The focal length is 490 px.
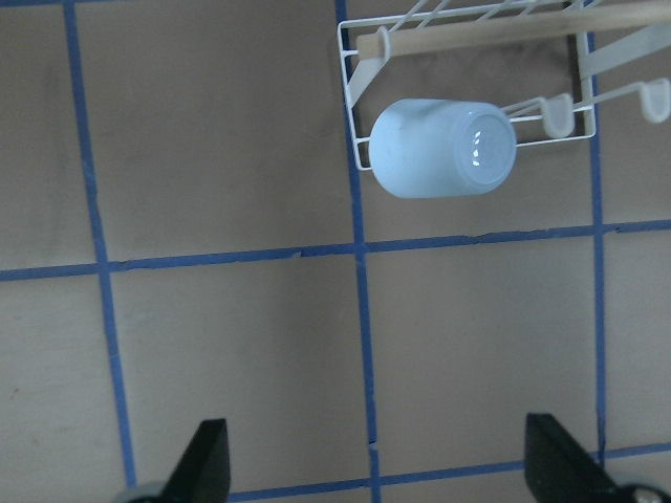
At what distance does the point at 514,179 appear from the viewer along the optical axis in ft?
1.55

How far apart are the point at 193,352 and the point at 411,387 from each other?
0.708 ft

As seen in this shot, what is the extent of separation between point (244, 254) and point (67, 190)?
0.17 m

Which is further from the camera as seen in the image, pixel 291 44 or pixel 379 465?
pixel 379 465

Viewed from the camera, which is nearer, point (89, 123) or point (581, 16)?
point (581, 16)

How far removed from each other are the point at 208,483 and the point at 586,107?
0.47 meters

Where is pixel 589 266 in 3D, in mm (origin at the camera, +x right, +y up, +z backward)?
(252, -15, -488)

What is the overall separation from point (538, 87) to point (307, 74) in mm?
219

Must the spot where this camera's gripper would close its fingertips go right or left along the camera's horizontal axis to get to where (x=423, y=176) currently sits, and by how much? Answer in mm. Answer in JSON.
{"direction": "right", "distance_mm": 46}

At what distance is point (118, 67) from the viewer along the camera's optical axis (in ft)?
1.42

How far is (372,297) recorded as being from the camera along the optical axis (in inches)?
18.63

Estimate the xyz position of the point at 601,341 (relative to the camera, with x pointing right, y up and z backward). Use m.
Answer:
(0.269, -0.091, -0.497)

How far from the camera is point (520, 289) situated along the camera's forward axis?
1.589ft

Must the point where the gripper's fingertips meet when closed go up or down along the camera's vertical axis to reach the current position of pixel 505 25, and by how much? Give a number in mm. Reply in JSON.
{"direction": "up", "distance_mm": 189}

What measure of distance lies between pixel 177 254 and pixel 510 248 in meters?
0.32

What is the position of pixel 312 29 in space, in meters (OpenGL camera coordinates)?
(-0.022, 0.201, -0.442)

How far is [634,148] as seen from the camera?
18.84 inches

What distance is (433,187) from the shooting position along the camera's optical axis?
331 mm

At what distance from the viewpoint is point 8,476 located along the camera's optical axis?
46.3 cm

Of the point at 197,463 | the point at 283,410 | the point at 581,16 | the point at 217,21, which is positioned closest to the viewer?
the point at 197,463

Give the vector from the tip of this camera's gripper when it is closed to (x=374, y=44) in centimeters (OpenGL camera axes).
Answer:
(0.9, 17.6, -11.7)

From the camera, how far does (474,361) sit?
0.49 m

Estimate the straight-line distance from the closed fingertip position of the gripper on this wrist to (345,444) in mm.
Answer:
354

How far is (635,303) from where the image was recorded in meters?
0.50

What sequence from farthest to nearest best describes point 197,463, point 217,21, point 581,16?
point 217,21, point 581,16, point 197,463

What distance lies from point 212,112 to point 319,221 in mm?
139

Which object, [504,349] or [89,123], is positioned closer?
[89,123]
